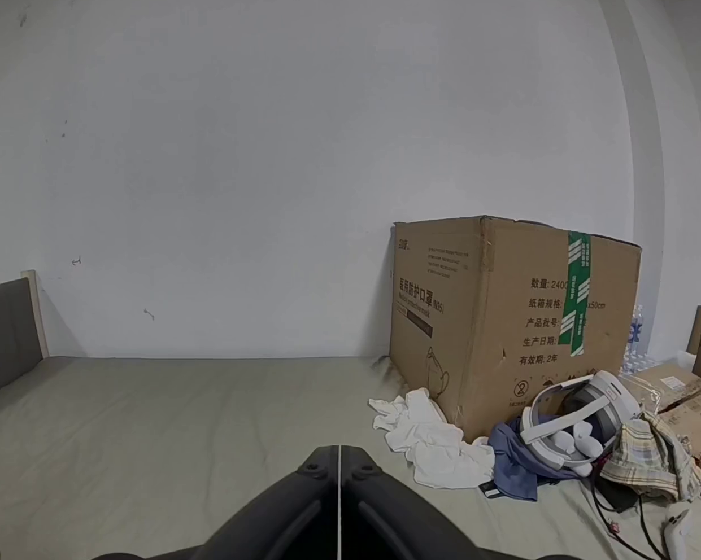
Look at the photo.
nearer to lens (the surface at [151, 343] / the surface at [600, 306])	the surface at [600, 306]
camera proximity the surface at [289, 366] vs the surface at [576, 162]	the surface at [289, 366]
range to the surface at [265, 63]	1.000 m
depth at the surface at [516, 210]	1.230 m
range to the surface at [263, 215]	1.086 m
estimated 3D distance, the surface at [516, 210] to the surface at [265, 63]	1.138 m
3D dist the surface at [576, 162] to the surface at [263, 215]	1.429 m
